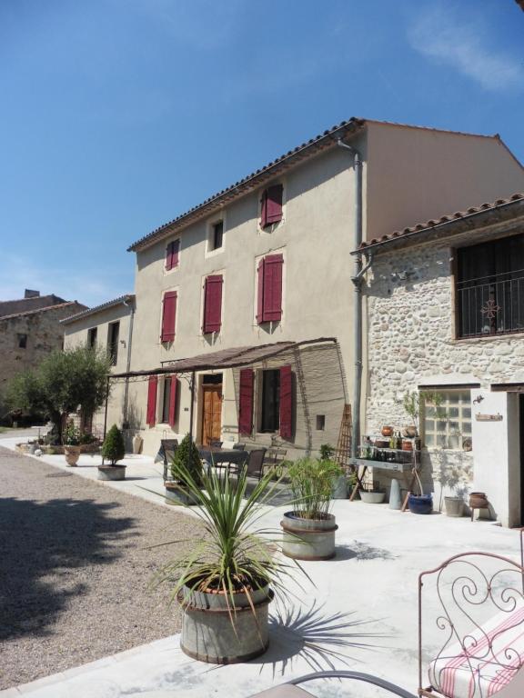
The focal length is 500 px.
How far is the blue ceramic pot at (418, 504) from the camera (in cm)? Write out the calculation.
Edge pixels: (407, 504), (433, 504)
Actual size ≈ 40.1 cm
Size in pixels = 433 − 407 = 26 px
Depth = focal length × actual size / size in pixels = 500 × 40.1 / 26 = 771.2 cm
